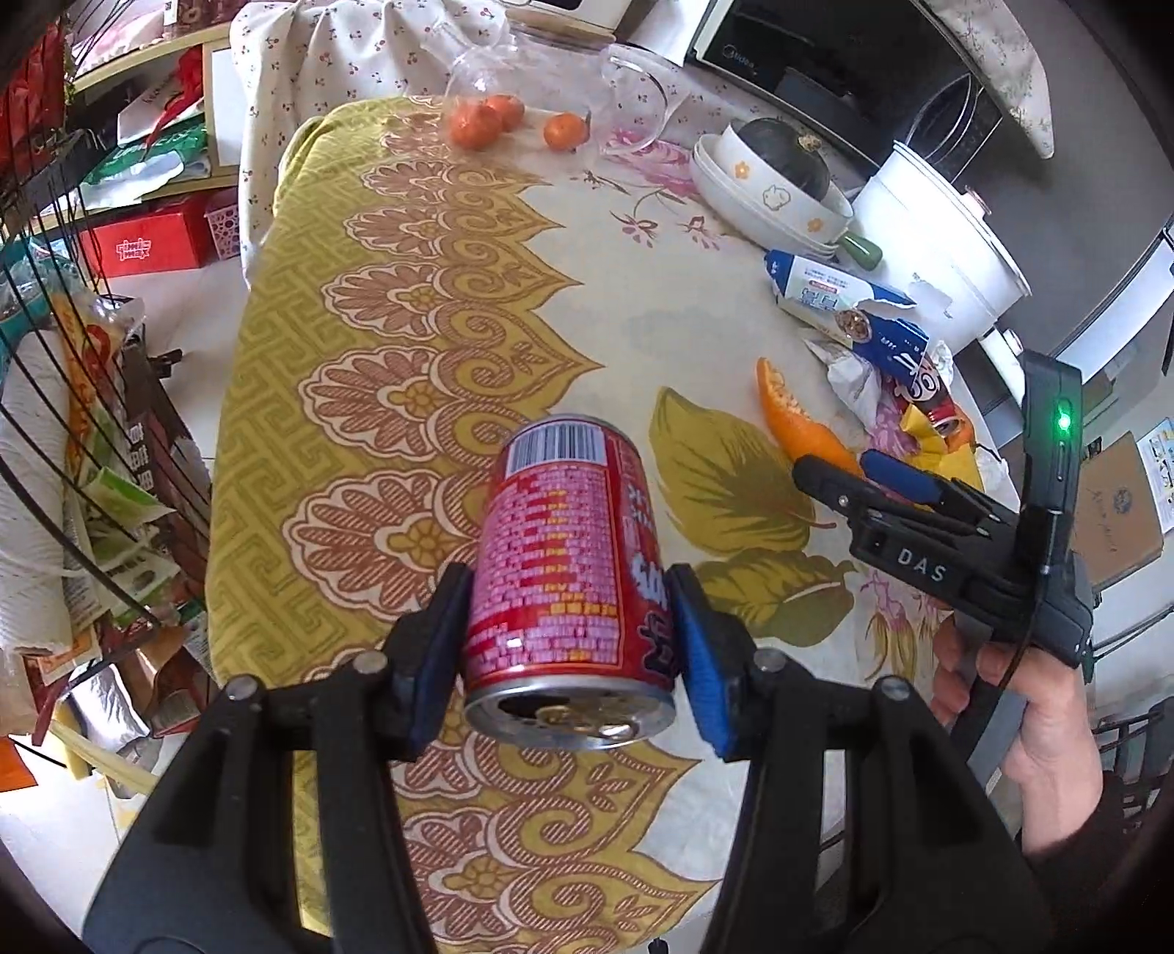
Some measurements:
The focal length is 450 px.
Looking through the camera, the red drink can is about 9.3 centimetres away.
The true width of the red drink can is 4.5 centimetres.
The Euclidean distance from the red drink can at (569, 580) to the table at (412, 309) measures 15.8 centimetres.
